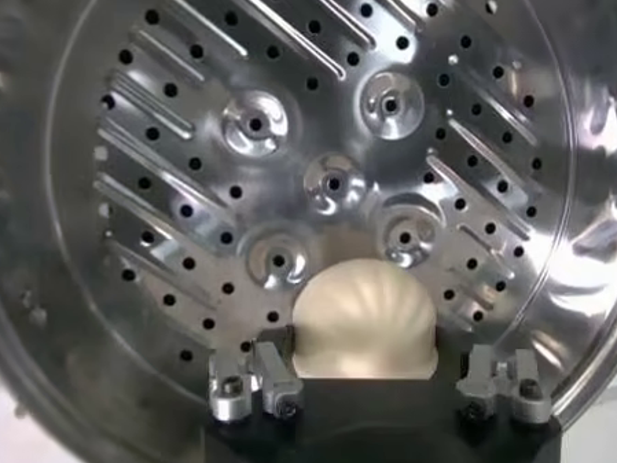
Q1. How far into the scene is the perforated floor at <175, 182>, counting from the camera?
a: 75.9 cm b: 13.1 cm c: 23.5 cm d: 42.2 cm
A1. c: 23.5 cm

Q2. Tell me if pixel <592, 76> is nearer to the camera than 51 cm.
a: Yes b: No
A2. a: Yes

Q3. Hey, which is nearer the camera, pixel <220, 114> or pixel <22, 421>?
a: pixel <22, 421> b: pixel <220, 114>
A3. b: pixel <220, 114>

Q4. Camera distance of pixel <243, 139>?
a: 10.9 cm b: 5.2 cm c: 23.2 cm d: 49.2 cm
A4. c: 23.2 cm

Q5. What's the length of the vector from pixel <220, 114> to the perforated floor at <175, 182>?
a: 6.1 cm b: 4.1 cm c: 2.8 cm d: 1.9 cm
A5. b: 4.1 cm

